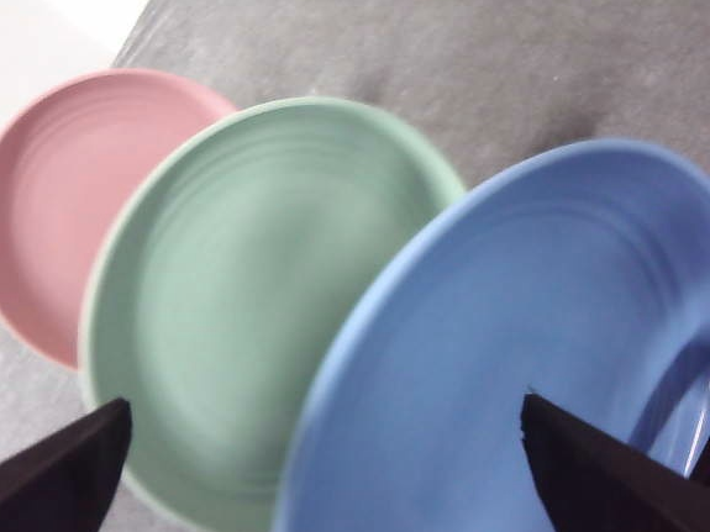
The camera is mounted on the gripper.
Assuming the camera doesn't move, which way should the green plate at column 230, row 306 be pushed sideways so it sits in the horizontal centre of the image?
Answer: Right.
Which horizontal direction does the pink plate at column 68, row 198 take toward the green plate at column 230, row 306 in this image, right or left?
Answer: Right.
To drag the pink plate at column 68, row 198 across to the green plate at column 230, row 306, does it go up or down in the image?
Answer: Down.
The green plate at column 230, row 306 is staying where it is; to get the pink plate at column 68, row 198 there, must it go farther from the camera or closer to it?
Answer: Closer.
